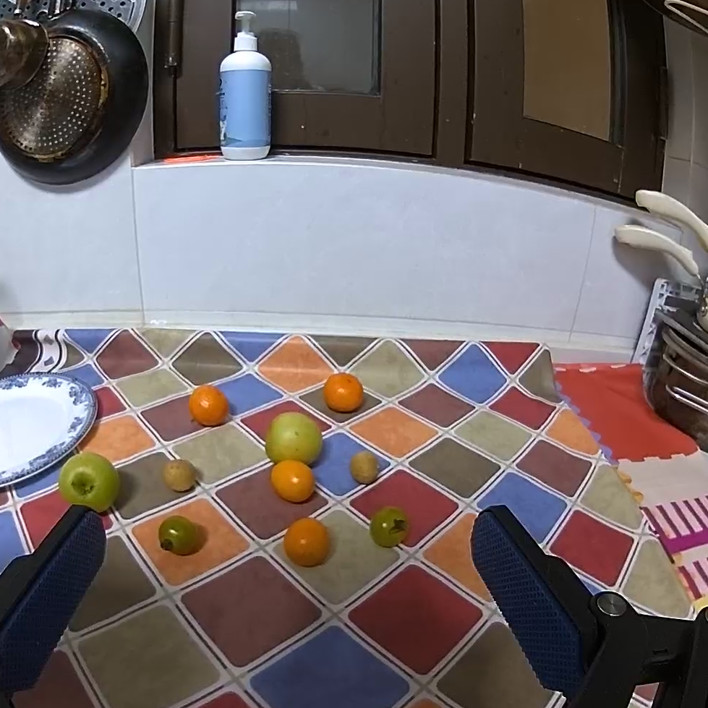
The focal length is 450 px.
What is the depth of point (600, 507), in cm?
32.8
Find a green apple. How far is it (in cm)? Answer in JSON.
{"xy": [91, 482], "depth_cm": 31.3}
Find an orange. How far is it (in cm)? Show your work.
Location: (308, 541)
Opposite edges: (283, 542), (329, 542)
Apparent size = 329 - 283 = 46 px
Real size ≈ 3.2 cm
Distance from the camera = focal length × real size / apparent size = 450 × 3.2 / 46 = 31.3 cm
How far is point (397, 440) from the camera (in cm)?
42.9
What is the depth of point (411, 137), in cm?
50.4
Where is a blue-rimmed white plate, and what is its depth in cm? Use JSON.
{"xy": [6, 430], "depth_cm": 41.6}
